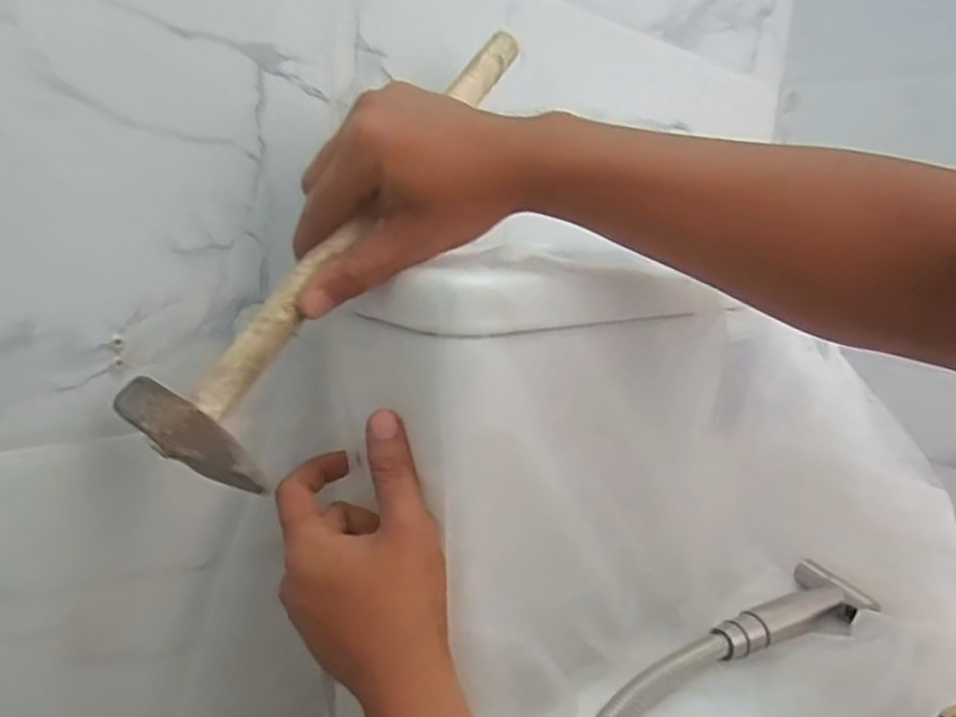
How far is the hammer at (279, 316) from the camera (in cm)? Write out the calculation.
Opposite edges: (122, 418), (517, 40)
Real span across the view ≈ 30.1 cm
Span in pixels = √((517 − 122)² + (418 − 40)²) = 547 px
Focal length ≈ 660 px
Depth = focal length × real span / span in pixels = 660 × 30.1 / 547 = 36.3 cm
